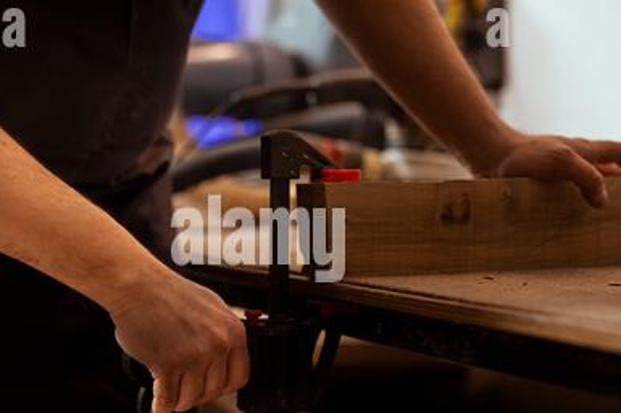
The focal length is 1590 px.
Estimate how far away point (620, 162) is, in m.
1.54
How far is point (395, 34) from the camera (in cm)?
154.5
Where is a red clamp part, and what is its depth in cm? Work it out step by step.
Position in the image: (336, 175)
Endpoints: (312, 176), (360, 175)
Apparent size = sqrt((360 - 312)^2 + (176 - 175)^2) = 48 px
Physical size: about 4.0 cm
Depth = focal length * physical size / apparent size = 1590 * 4.0 / 48 = 132.5 cm
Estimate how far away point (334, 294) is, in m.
1.33
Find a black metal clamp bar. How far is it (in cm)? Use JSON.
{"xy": [281, 325], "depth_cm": 128.2}
